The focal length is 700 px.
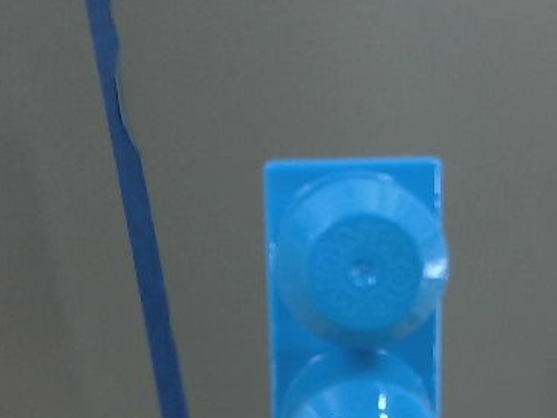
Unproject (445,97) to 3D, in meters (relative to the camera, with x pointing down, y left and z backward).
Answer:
(-0.048, -0.073, -0.306)

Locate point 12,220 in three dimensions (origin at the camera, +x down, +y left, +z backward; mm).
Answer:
(5, 101, -274)

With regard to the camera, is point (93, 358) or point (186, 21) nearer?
point (93, 358)

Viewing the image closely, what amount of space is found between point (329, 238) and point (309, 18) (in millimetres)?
211

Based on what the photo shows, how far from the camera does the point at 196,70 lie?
29.2 centimetres

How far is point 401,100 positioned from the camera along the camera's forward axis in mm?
303

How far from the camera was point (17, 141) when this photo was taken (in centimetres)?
27.7

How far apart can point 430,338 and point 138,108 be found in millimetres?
189

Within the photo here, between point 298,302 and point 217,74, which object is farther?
point 217,74

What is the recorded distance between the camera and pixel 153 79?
288 millimetres

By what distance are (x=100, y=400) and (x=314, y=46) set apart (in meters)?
0.17

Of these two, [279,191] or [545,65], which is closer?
[279,191]

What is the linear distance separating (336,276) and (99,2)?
218mm

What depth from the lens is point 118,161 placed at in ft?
0.92

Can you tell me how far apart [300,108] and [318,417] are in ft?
0.65

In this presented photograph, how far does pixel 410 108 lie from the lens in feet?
0.99

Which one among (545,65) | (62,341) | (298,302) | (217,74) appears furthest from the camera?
(545,65)

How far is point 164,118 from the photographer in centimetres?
28.7

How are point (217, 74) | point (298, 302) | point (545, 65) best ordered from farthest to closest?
point (545, 65) → point (217, 74) → point (298, 302)

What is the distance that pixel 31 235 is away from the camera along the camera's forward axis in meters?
0.27

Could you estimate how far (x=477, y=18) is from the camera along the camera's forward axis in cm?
31.3

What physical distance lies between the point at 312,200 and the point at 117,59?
195mm

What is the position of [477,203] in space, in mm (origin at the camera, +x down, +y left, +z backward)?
(-2, -87, -304)
